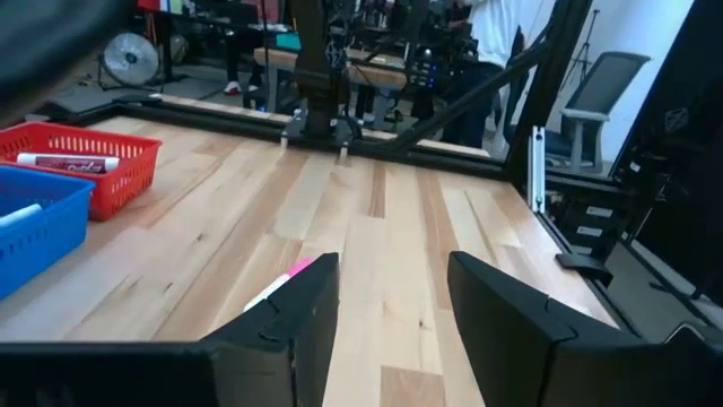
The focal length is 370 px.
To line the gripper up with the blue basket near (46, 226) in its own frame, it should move 25.7 cm to the left and 5.5 cm down.
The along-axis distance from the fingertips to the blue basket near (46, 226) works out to 16.1 cm.
